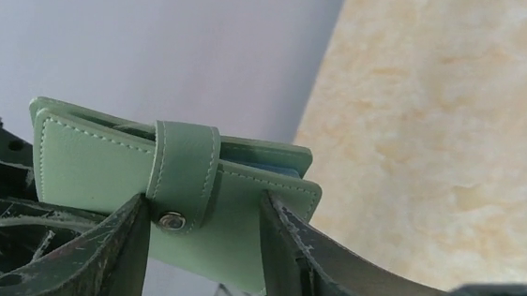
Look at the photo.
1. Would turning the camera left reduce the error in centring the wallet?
yes
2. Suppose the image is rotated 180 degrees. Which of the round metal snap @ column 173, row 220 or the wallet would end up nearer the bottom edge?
the wallet
